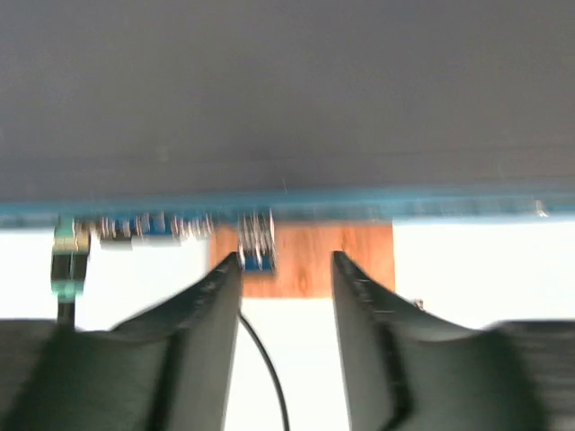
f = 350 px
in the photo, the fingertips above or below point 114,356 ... above
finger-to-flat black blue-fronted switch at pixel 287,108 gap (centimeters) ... 6.2
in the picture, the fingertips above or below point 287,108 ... below
